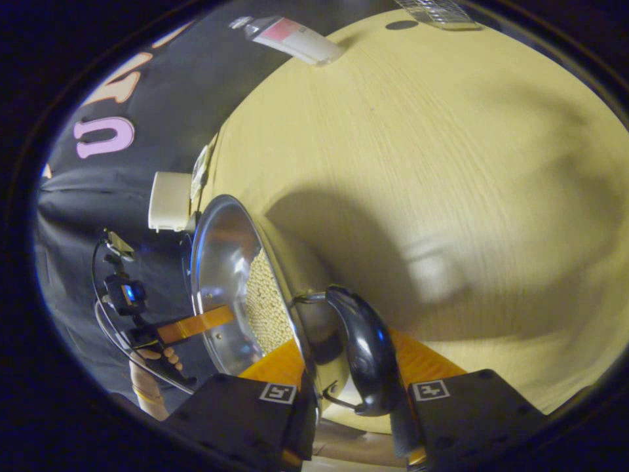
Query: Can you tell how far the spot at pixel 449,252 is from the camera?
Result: 0.125 m
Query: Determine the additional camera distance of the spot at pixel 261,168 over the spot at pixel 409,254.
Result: 0.157 m
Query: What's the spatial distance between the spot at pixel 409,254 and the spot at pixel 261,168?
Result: 0.259 m
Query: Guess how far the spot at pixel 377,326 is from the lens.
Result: 0.081 m
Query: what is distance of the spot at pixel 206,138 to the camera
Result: 0.564 m
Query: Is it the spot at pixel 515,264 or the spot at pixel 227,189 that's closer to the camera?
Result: The spot at pixel 515,264
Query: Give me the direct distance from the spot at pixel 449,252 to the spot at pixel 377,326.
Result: 0.087 m
